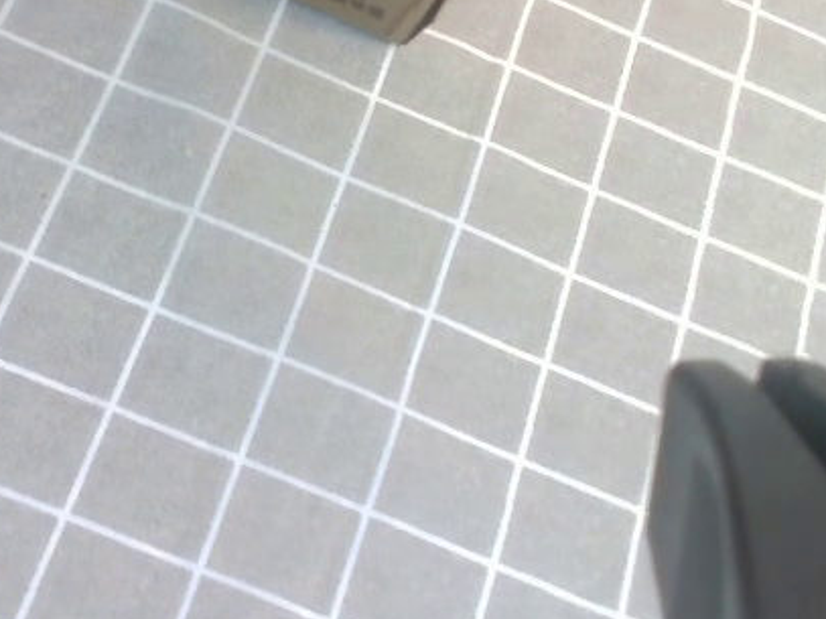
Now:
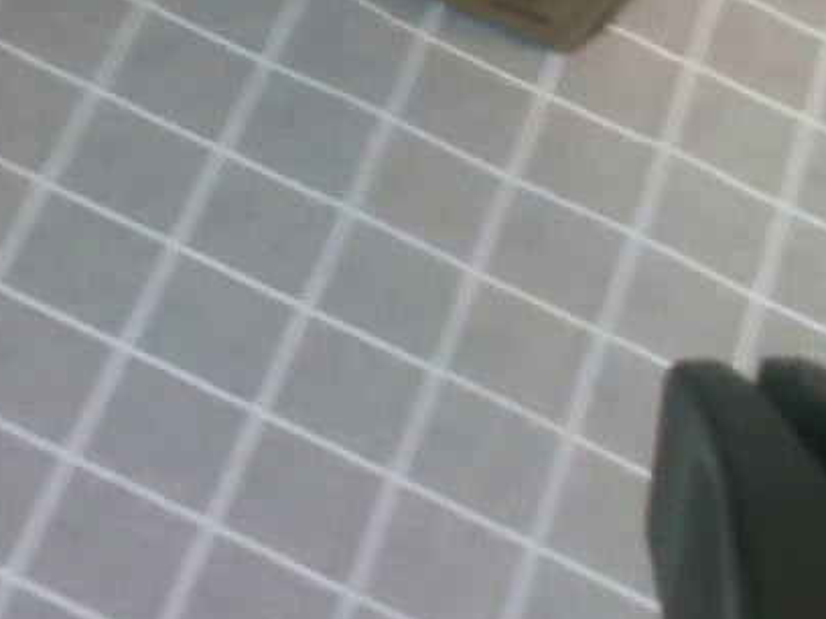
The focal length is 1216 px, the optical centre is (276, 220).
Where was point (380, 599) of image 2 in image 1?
[225, 571]
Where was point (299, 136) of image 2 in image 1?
[142, 148]
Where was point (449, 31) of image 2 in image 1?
[285, 41]
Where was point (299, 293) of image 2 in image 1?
[146, 293]
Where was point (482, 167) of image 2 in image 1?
[316, 167]
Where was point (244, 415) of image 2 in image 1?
[96, 410]
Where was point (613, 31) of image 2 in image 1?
[435, 36]
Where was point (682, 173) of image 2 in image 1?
[501, 164]
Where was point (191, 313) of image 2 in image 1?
[43, 318]
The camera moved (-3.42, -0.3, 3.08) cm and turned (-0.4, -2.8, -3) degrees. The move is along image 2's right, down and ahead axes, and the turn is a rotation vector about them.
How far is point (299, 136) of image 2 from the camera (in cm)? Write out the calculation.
Match in image 1: (142, 148)
Lens distortion: small
With the camera's turn undone = (142, 148) rotated by (0.4, 2.8, 3) degrees = (206, 134)
Disparity in x = 206 - 299 = -93 px
Pixels from centre = 206 - 276 = -70 px
Depth = (focal length * move right - pixels from centre * move ahead) / disparity = (1216 * (-3.42) - (-70) * 3.08) / (-93) = (-4158.72 - (-215.6)) / (-93) = -3943.12 / (-93) = 42.4 cm
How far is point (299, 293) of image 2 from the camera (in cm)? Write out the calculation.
Match in image 1: (146, 293)
Lens distortion: small
With the camera's turn undone = (146, 293) rotated by (0.4, 2.8, 3) degrees = (202, 279)
Disparity in x = 202 - 299 = -97 px
Pixels from centre = 202 - 276 = -74 px
Depth = (focal length * move right - pixels from centre * move ahead) / disparity = (1216 * (-3.42) - (-74) * 3.08) / (-97) = (-4158.72 - (-227.92)) / (-97) = -3930.8 / (-97) = 40.5 cm
